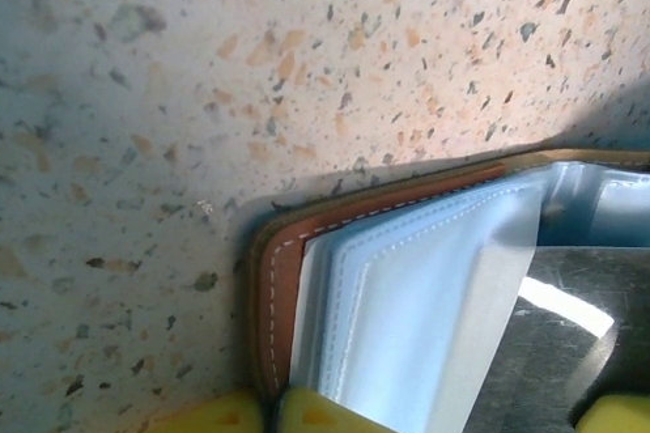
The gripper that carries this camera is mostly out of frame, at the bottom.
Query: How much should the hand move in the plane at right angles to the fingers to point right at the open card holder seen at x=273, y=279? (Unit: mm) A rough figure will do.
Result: Go 0 millimetres right and 33 millimetres up.
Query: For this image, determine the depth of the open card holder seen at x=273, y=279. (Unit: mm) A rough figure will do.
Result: Around 74 millimetres.
